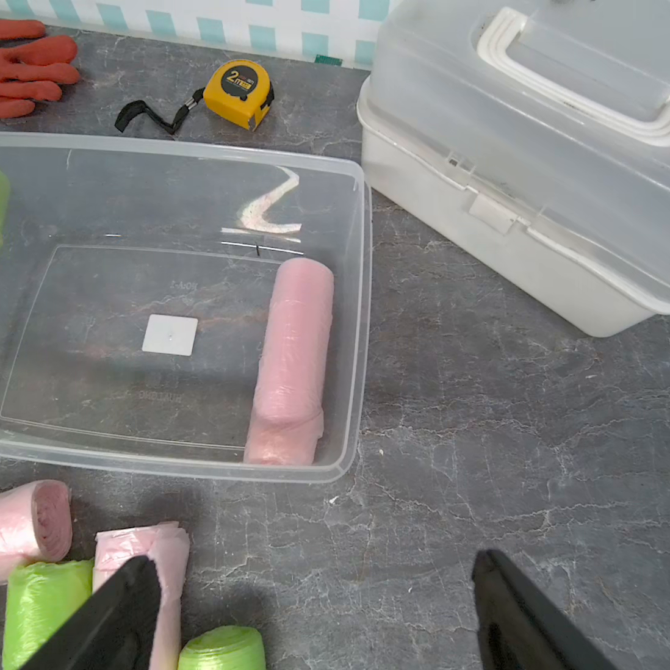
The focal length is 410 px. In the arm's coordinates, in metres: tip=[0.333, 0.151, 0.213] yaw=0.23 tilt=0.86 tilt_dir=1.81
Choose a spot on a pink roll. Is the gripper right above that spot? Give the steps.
Pink roll: at (292, 354)
Going straight down, the gripper lands at: (315, 556)
Error right in the image ≈ -0.017 m
Error up in the image ≈ 0.120 m
Image right, in the arm's axes = (cos(yaw), sin(yaw)) = (cos(0.23), sin(0.23)) = (0.974, 0.228)
Image up, in the arm's axes = (-sin(yaw), cos(yaw)) = (-0.228, 0.974)
Move = error right · image right + error up · image up = -0.017 · (0.974, 0.228) + 0.120 · (-0.228, 0.974) = (-0.044, 0.113) m
New position = tip + move = (0.333, 0.151) + (-0.044, 0.113) = (0.289, 0.264) m
Length of the move = √((-0.044)² + 0.113²) = 0.121 m
Lined up (within 0.02 m)? 0.121 ≥ 0.02, so no
